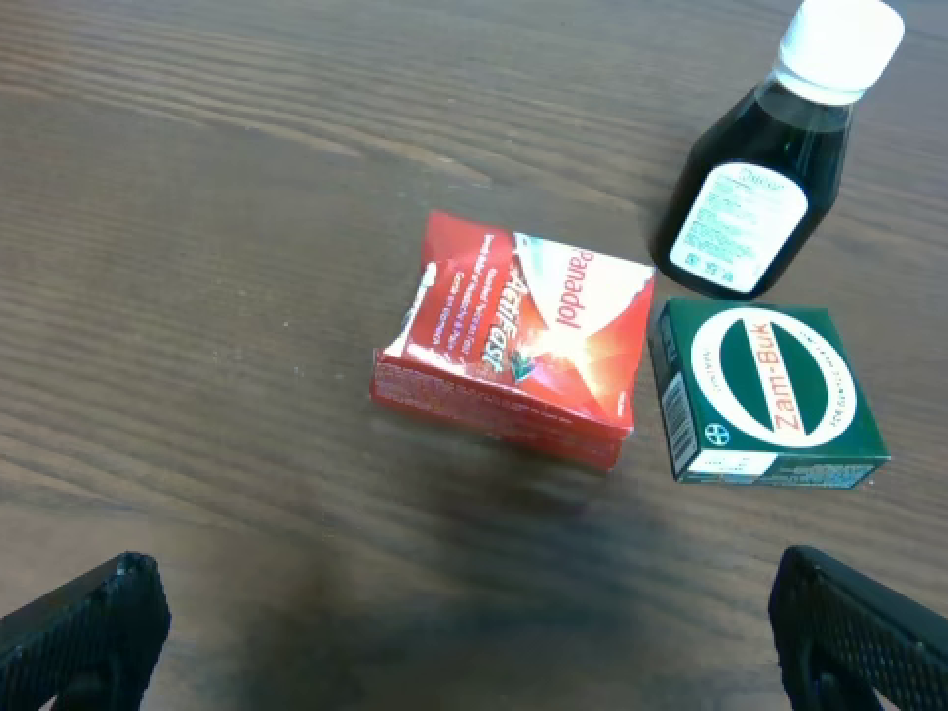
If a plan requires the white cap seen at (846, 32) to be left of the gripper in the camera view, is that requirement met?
No
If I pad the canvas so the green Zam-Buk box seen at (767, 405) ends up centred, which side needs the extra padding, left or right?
Right
